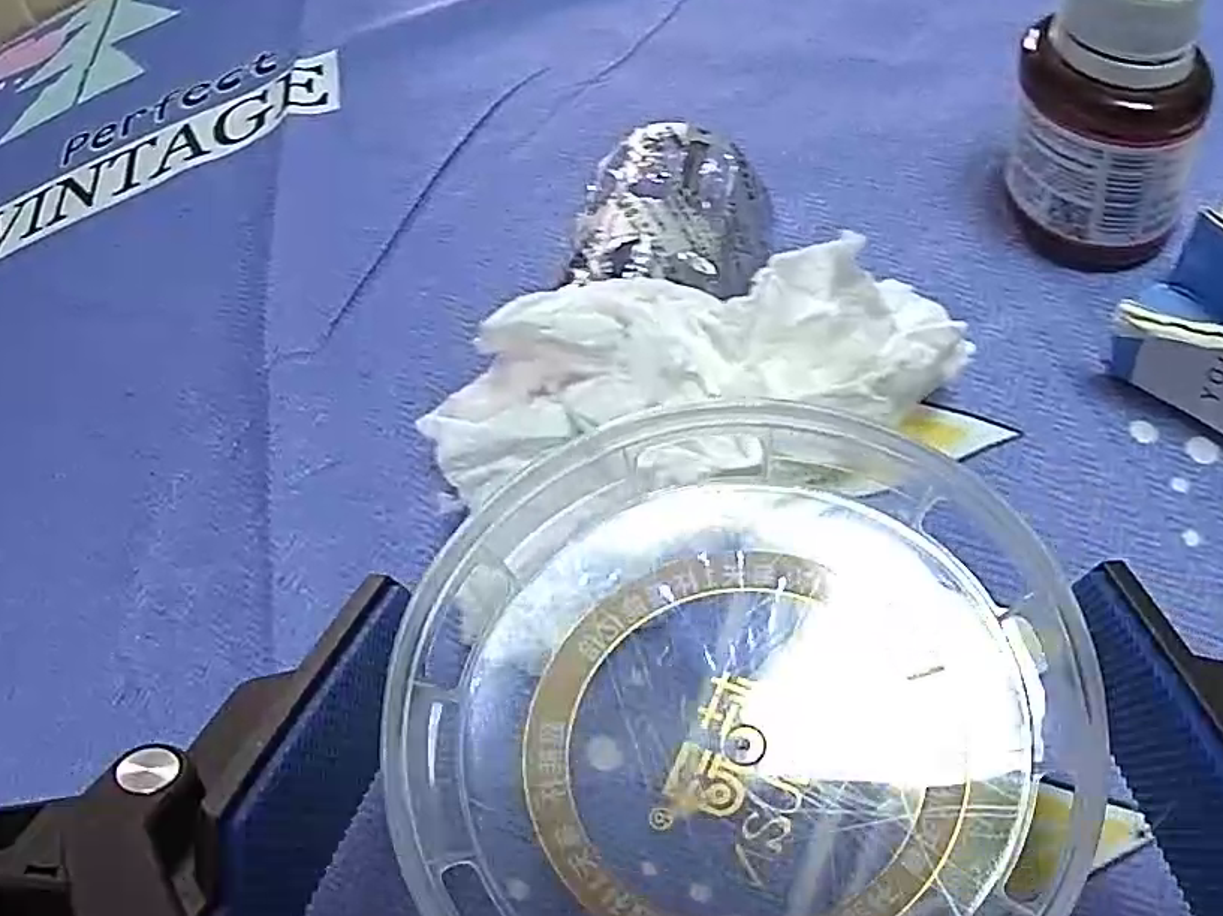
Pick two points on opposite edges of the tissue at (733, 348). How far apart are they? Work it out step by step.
Actual span ~ 9.9 cm
Opposite edges: (435, 405), (944, 309)
Span in pixels = sqrt((944 - 435)**2 + (405 - 309)**2) = 518 px
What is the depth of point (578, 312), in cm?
15.8
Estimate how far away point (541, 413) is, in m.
0.157
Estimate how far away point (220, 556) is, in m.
0.176
